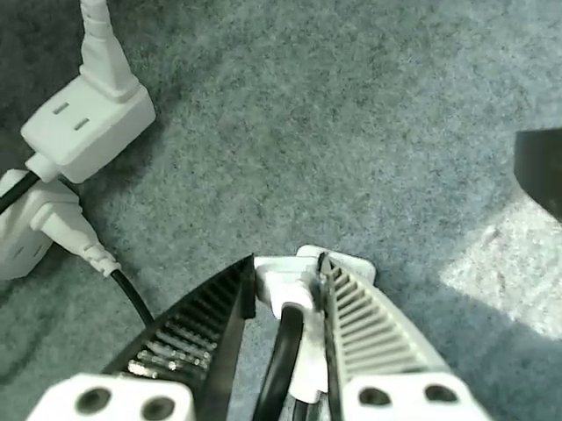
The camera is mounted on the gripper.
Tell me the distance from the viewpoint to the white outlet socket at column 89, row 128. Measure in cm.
16.2 centimeters
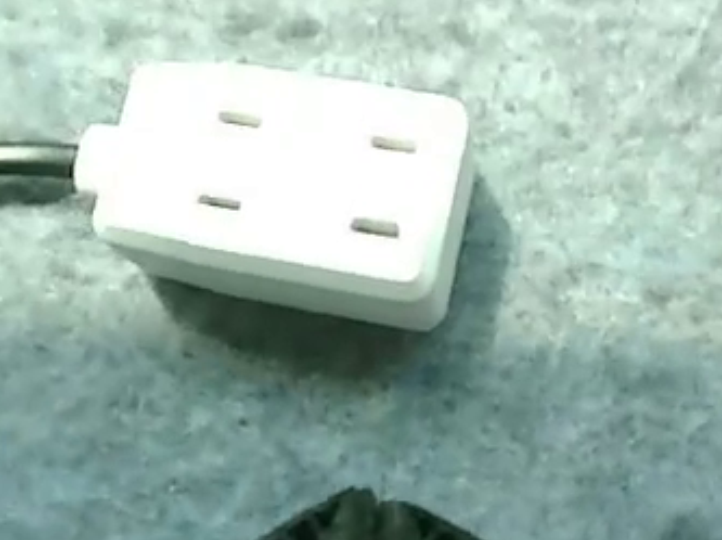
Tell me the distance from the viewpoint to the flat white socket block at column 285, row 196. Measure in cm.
13.4 centimeters
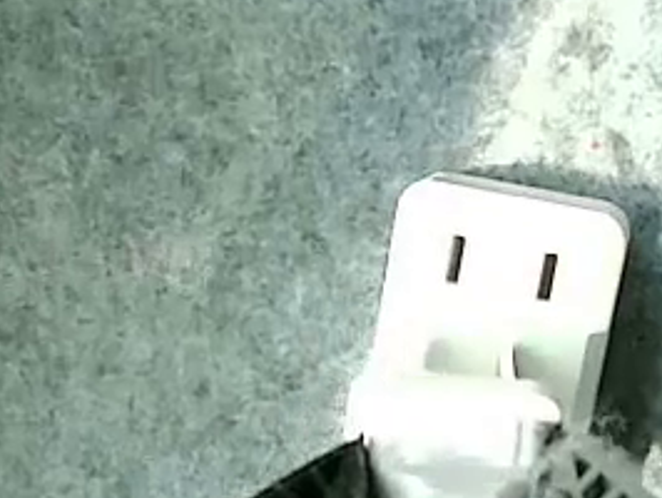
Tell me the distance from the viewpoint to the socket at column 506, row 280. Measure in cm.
14.3 centimeters
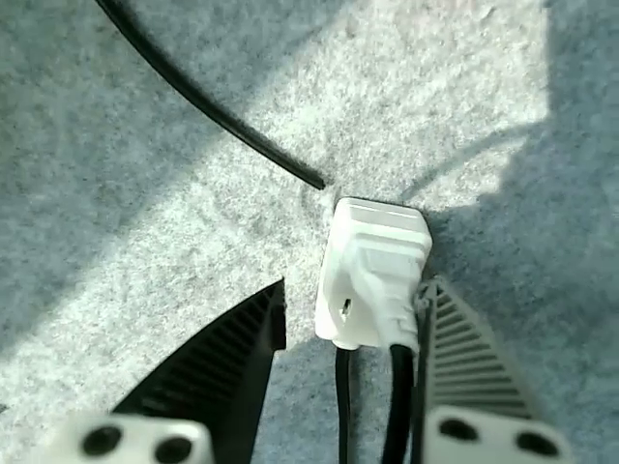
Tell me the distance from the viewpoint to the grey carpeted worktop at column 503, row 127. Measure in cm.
13.4 centimeters
